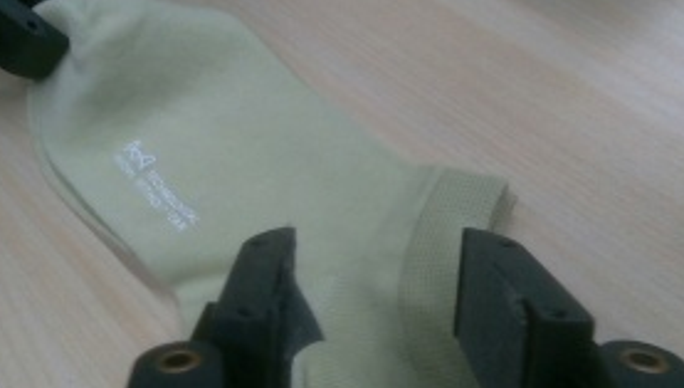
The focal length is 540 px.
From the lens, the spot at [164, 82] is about 19 cm away.
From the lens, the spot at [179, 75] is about 19 cm away.
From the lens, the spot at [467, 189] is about 15 cm away.
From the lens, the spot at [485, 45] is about 19 cm away.
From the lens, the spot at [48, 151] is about 18 cm away.
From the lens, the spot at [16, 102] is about 20 cm away.
